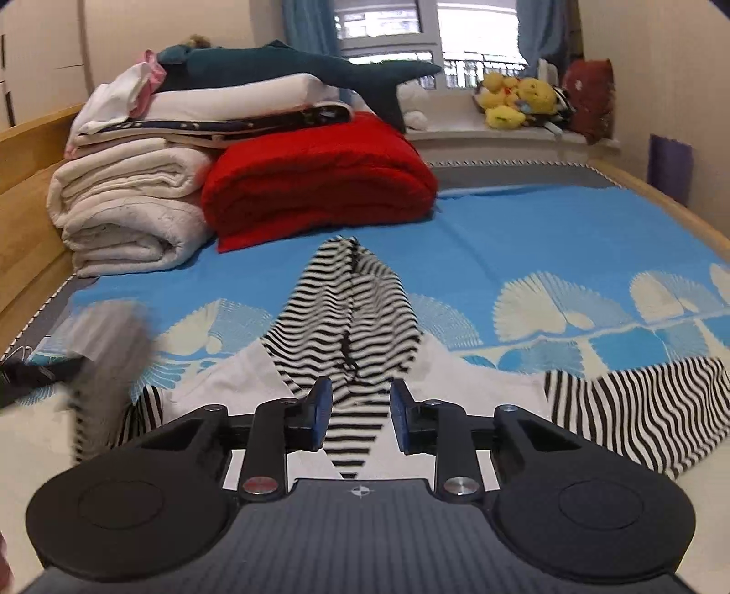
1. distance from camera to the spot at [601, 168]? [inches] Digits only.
41.2
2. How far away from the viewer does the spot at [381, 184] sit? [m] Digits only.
0.728
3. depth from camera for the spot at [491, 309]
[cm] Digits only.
50.9
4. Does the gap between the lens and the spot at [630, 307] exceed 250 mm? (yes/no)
yes
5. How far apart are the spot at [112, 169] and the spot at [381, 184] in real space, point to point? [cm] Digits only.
73.5
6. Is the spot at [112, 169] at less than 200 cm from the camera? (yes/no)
yes
